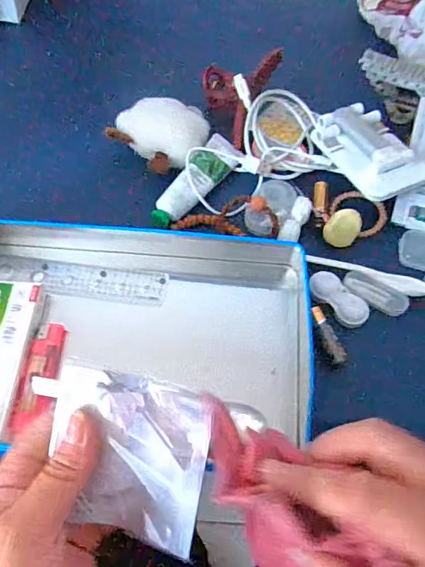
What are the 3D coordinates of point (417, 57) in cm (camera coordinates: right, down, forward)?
(21.6, -23.8, 47.1)

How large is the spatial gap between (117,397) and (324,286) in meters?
0.218

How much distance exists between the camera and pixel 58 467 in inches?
7.79

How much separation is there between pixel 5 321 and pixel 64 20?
0.451 m

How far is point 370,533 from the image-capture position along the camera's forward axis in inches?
6.27

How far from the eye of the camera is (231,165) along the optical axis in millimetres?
437

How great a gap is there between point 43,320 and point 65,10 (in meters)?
0.449

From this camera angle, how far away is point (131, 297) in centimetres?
36.6

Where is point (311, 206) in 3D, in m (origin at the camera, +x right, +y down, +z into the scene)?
(0.089, -0.069, 0.404)

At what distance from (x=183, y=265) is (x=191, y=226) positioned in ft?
0.151

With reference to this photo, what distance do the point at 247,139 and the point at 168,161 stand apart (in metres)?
0.079

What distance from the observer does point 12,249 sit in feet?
1.257

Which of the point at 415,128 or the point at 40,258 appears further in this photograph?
the point at 415,128

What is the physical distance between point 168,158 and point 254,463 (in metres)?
0.311

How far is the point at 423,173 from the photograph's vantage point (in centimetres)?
39.7

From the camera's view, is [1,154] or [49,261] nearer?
[49,261]

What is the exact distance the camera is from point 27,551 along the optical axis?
0.174 metres

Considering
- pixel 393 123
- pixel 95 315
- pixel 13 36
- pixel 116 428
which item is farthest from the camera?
pixel 13 36

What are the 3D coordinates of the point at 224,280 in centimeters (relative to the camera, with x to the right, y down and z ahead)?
(1.0, -0.2, 37.5)

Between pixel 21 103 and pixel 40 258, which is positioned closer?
pixel 40 258

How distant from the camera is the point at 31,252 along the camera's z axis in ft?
1.261

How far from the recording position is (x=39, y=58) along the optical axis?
60.2cm

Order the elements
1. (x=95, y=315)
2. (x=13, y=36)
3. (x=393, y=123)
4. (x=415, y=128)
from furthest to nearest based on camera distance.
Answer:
1. (x=13, y=36)
2. (x=393, y=123)
3. (x=415, y=128)
4. (x=95, y=315)
